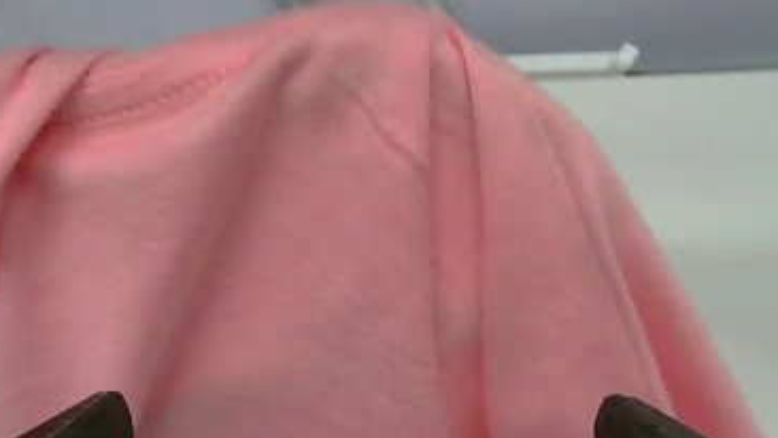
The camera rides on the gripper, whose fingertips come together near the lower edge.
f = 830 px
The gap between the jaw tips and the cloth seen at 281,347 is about 28 mm.
